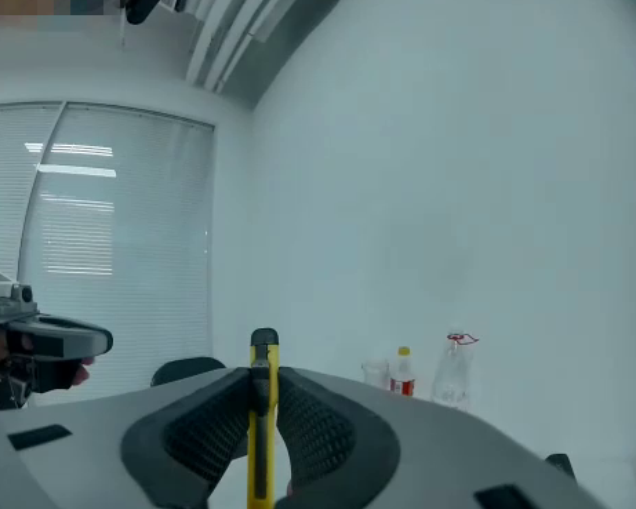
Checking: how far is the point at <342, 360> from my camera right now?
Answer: 69.3 centimeters
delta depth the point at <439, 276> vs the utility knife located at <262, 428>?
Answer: 42.2 centimeters
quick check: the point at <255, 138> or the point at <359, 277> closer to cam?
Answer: the point at <359, 277>
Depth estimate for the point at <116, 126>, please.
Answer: 80.7 centimeters
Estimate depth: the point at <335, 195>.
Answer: 79.2 centimeters
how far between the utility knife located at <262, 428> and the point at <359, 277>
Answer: 62.2 centimeters
